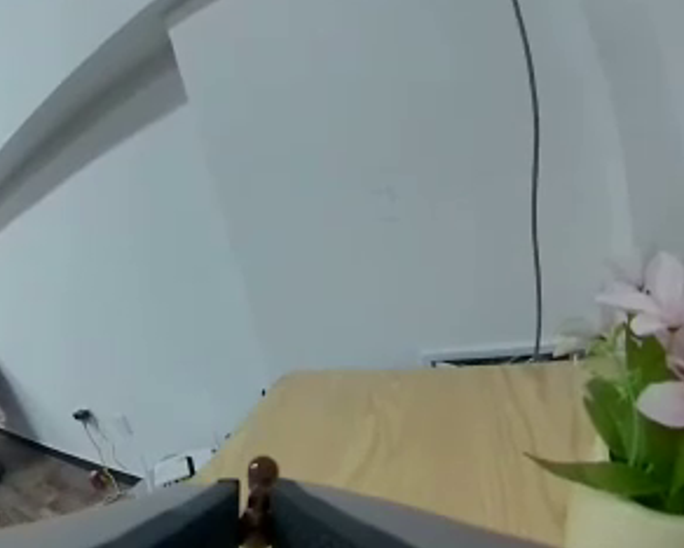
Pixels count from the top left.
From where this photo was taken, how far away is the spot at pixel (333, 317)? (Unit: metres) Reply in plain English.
Approximately 0.669 metres.
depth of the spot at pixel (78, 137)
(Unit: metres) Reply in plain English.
Roughly 0.857 metres from the viewpoint.
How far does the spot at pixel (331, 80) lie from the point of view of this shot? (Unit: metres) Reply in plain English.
0.561 metres from the camera.
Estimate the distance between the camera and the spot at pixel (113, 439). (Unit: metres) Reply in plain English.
The depth is 1.183 metres.
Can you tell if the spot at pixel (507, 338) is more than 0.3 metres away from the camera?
yes
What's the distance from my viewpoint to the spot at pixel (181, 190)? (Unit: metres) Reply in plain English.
0.805 metres.
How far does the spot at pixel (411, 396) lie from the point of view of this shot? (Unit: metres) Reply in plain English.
0.435 metres.
